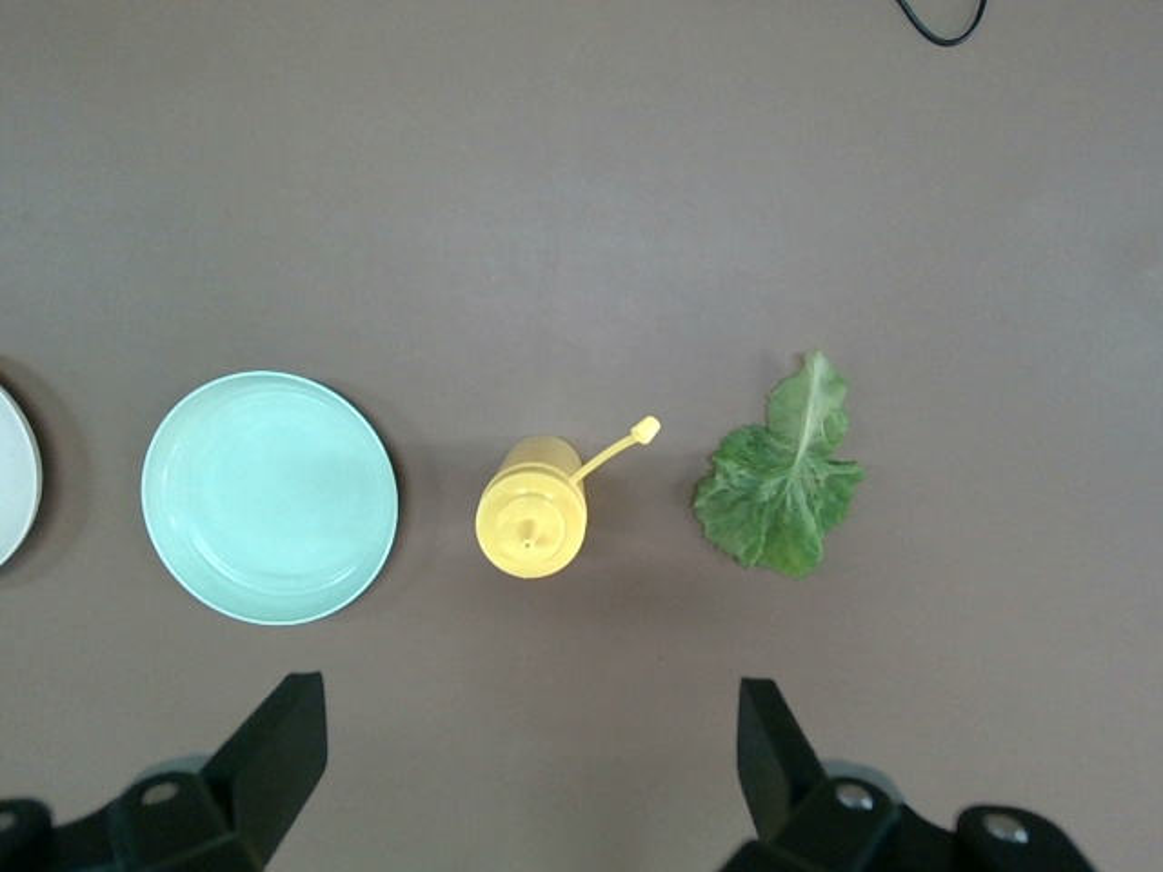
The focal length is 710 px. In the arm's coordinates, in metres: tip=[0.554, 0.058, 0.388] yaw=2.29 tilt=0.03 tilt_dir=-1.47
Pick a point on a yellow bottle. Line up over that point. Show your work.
Yellow bottle: pixel (531, 513)
Spot straight below the gripper: (572, 504)
Gap right in the picture: about -0.022 m
Gap up in the picture: about -0.003 m
Picture right, in the arm's axes = (cos(yaw), sin(yaw)) = (cos(2.29), sin(2.29)) = (-0.659, 0.752)
Picture up, in the arm's axes = (-sin(yaw), cos(yaw)) = (-0.752, -0.659)
Move = gap right * picture right + gap up * picture up = -0.022 * (-0.659, 0.752) + (-0.003) * (-0.752, -0.659) = (0.017, -0.015) m
Goal = tip + move = (0.554, 0.058) + (0.017, -0.015) = (0.571, 0.043) m
Distance to move = sqrt(0.017^2 + (-0.015)^2) = 0.023 m
Lined up before the move (within 0.02 m)? 0.023 >= 0.02, so no
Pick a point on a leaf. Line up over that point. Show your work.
Leaf: pixel (769, 500)
Spot straight below the gripper: (572, 504)
Gap right in the picture: about 0.146 m
Gap up in the picture: about -0.025 m
Picture right, in the arm's axes = (cos(yaw), sin(yaw)) = (cos(2.29), sin(2.29)) = (-0.659, 0.752)
Picture up, in the arm's axes = (-sin(yaw), cos(yaw)) = (-0.752, -0.659)
Move = gap right * picture right + gap up * picture up = 0.146 * (-0.659, 0.752) + (-0.025) * (-0.752, -0.659) = (-0.077, 0.126) m
Goal = tip + move = (0.554, 0.058) + (-0.077, 0.126) = (0.477, 0.184) m
Distance to move = sqrt((-0.077)^2 + 0.126^2) = 0.148 m
Lined up before the move (within 0.02 m)? 0.148 >= 0.02, so no
